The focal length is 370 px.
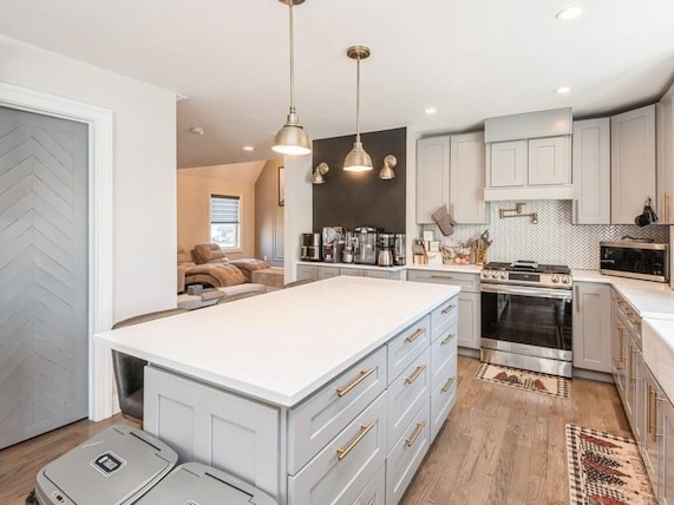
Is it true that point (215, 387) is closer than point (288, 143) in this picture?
Yes

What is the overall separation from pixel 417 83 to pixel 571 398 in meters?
2.79

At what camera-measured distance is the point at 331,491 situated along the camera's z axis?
1.20m

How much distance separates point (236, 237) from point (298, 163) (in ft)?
19.7

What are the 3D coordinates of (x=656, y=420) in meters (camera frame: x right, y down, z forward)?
(1.51, 0.79, 1.71)

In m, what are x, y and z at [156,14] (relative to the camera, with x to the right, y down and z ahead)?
(-0.95, -1.25, 1.98)

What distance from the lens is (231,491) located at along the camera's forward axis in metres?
1.03

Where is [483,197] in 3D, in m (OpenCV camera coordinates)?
(1.58, -0.59, 3.96)

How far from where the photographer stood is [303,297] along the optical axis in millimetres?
2276

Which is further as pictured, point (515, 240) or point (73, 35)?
point (515, 240)

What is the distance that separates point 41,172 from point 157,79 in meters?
1.03

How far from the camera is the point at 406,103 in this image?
10.9 feet

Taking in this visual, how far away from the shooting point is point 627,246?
3176 millimetres

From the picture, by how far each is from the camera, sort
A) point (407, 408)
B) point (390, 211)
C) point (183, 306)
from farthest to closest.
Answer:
point (390, 211) > point (183, 306) > point (407, 408)

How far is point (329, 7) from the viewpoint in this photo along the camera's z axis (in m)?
1.87

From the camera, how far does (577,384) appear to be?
321 centimetres

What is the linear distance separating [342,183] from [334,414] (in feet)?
12.5

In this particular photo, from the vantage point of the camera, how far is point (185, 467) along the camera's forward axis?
3.72 ft

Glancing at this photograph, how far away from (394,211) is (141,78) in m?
2.77

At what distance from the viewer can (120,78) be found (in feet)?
8.90

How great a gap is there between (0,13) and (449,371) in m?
3.25

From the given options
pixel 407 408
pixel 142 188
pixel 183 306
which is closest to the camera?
pixel 407 408
